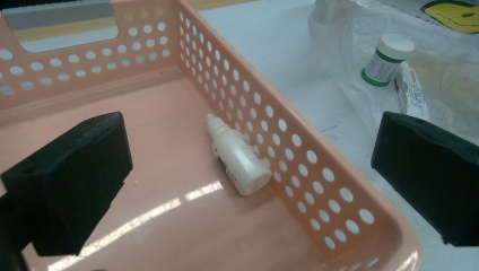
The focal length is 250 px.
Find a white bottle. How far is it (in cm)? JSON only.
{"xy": [249, 172], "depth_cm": 18.7}
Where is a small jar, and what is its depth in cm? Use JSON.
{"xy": [394, 47], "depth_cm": 28.8}
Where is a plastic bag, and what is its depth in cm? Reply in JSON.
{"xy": [446, 79], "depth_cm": 34.0}
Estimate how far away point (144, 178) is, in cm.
20.5
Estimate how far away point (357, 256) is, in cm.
14.5
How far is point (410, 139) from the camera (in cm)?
6.9
